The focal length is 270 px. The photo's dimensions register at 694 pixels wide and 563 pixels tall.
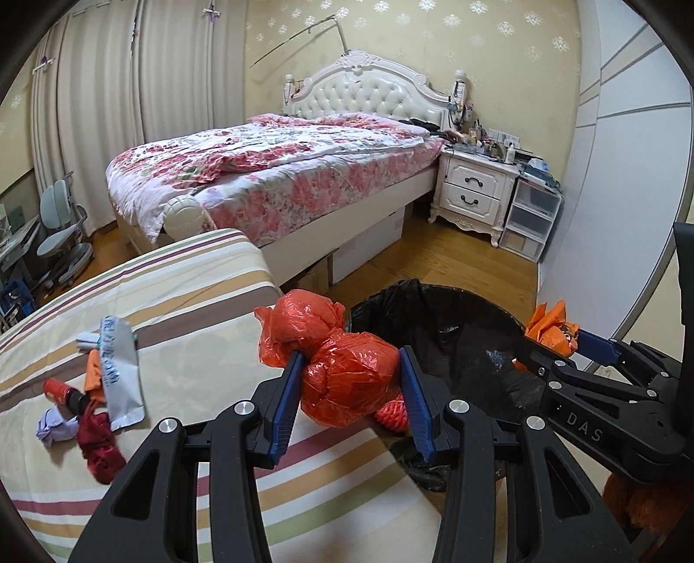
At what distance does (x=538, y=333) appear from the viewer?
145mm

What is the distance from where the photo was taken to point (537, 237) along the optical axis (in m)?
1.42

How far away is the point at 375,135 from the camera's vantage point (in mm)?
1164

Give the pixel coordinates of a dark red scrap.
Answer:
(100, 451)

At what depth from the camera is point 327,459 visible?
13.3 centimetres

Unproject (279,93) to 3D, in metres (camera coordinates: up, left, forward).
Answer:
(2.257, 0.801, 2.326)

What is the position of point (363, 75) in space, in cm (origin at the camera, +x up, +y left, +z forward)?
(186.3, -11.0, 172.9)

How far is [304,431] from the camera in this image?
0.479 ft

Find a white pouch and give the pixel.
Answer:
(116,368)

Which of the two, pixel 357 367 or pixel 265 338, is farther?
pixel 265 338

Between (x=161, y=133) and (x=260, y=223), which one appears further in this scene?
(x=161, y=133)

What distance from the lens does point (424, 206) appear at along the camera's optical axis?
6.087 feet

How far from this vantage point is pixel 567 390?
0.270 feet

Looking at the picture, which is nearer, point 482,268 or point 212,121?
point 482,268

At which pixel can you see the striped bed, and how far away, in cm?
(195, 303), 22.5 cm

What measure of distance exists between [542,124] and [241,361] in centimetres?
220.5

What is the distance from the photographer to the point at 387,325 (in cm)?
35.9

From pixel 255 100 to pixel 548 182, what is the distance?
3.16 metres

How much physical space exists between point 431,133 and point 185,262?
1.77 m

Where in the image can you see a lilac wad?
(52, 426)

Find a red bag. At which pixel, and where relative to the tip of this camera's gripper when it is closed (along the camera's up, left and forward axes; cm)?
(347, 372), offset (0.3, 0.1, -2.9)

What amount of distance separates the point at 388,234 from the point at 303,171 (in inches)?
32.10
